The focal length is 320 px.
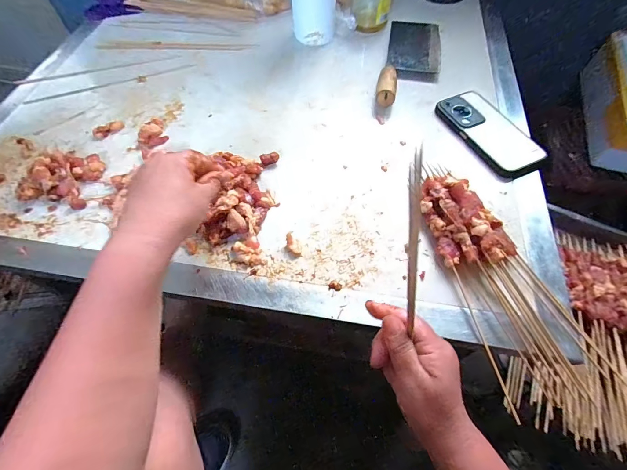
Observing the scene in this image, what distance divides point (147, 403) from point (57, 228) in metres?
0.297

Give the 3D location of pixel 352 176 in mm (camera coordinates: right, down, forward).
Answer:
(56, -83, 462)

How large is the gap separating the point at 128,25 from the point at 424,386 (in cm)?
83.9

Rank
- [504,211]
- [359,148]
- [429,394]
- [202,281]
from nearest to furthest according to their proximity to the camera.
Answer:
[429,394], [202,281], [504,211], [359,148]

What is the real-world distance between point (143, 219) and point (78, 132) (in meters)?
0.375

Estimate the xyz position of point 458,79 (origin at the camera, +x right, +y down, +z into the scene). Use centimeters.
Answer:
(25.8, -27.6, 57.4)

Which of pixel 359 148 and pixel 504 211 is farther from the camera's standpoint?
pixel 359 148

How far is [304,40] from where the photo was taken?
2.048 feet

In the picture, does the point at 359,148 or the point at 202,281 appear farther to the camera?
the point at 359,148

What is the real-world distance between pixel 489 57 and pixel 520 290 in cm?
48.6

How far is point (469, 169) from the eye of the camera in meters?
0.466

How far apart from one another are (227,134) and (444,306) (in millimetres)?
398

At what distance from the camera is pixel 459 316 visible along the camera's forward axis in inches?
14.01

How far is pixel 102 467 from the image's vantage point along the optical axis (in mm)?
215

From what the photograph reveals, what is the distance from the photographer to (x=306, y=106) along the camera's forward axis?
53.5cm

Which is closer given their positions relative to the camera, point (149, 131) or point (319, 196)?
point (319, 196)

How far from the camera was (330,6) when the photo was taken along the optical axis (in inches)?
23.33

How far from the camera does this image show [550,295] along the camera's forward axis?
1.186 feet

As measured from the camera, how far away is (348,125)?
0.516 meters

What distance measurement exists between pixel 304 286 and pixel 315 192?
13.9 centimetres

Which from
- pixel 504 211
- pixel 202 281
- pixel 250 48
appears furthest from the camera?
pixel 250 48

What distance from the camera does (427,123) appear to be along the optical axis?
514 millimetres

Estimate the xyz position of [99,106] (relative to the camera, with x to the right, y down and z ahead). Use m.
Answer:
(-0.364, -0.219, 0.550)
